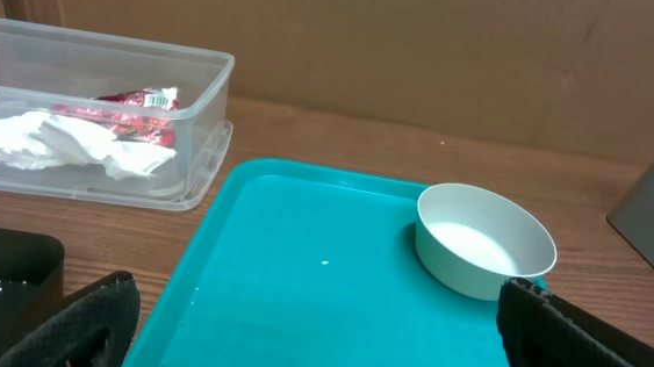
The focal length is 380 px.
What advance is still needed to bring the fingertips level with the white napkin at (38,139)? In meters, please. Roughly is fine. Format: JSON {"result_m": 0.23}
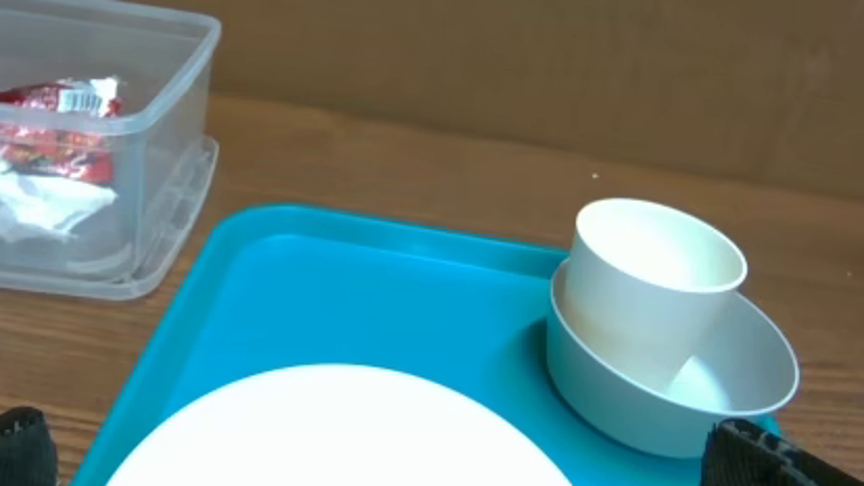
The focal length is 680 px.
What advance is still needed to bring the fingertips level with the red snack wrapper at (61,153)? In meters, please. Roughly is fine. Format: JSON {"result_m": 0.23}
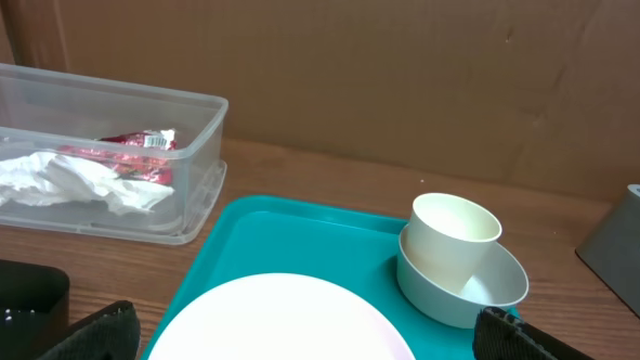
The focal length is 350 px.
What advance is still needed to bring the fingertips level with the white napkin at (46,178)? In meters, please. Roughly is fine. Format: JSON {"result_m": 0.24}
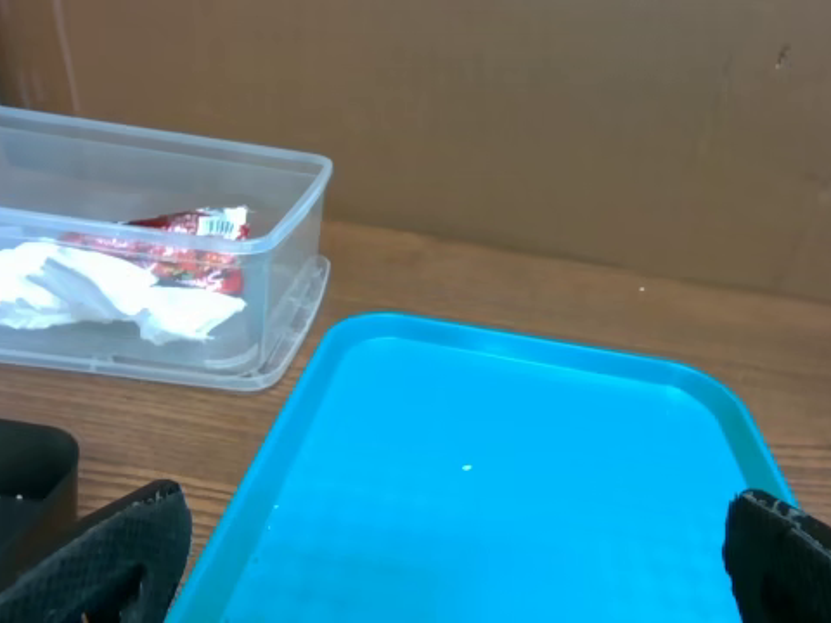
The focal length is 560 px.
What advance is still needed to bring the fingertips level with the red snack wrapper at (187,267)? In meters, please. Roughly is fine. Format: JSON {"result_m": 0.23}
